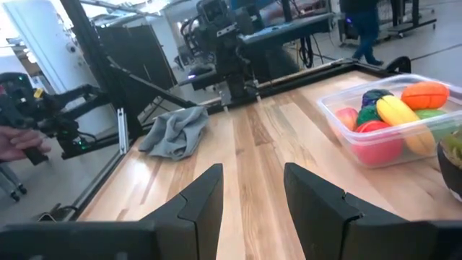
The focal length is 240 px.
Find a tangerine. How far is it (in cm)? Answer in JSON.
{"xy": [426, 94], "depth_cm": 31.9}
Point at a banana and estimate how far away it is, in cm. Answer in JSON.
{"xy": [396, 112], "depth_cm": 30.8}
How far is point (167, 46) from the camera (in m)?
5.145
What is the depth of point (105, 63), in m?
0.683
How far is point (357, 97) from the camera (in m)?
0.422
